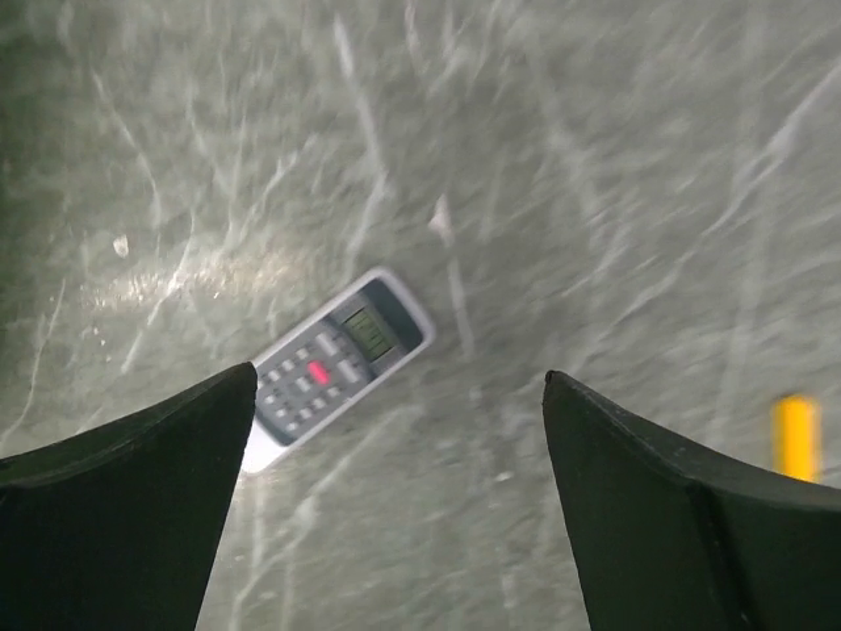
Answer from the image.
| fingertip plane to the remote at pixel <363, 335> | 9 cm |
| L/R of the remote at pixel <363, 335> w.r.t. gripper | left |
